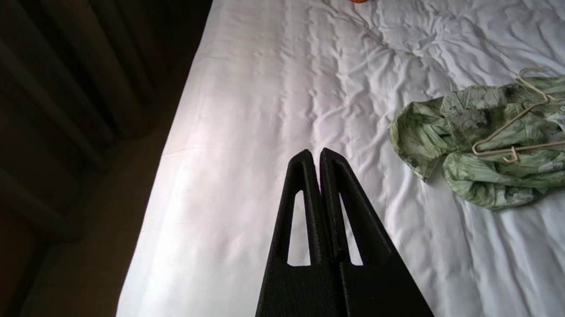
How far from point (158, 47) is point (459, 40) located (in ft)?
4.277

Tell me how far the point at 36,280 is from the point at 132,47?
942 millimetres

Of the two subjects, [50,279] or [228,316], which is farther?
[50,279]

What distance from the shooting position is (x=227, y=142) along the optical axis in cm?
67.9

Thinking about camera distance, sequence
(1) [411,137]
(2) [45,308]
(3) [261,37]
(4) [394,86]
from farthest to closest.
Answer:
(2) [45,308] → (3) [261,37] → (4) [394,86] → (1) [411,137]

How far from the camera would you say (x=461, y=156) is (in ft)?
1.910

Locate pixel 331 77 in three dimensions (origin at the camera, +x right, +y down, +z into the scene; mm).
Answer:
(112, -182, 784)

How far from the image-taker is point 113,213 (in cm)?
130.3

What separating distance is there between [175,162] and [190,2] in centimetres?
169.2

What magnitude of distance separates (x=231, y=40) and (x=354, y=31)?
31.3cm

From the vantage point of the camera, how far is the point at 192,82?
815 millimetres

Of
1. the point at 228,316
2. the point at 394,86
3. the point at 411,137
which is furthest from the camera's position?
the point at 394,86

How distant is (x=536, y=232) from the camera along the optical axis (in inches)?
20.89

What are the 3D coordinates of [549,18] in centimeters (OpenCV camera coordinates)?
(66.6, -34.9, 85.5)

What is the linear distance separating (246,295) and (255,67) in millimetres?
528

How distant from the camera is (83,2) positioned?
105.2cm

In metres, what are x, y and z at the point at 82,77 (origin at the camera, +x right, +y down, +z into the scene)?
(-0.710, -0.288, 1.230)

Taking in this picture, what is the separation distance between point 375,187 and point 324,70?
33.0cm

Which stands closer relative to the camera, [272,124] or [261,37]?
[272,124]

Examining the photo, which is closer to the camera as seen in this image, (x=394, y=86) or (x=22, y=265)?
(x=394, y=86)

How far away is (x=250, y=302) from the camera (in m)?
0.486

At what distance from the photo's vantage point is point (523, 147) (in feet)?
1.938

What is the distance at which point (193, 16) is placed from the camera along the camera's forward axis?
6.779 feet
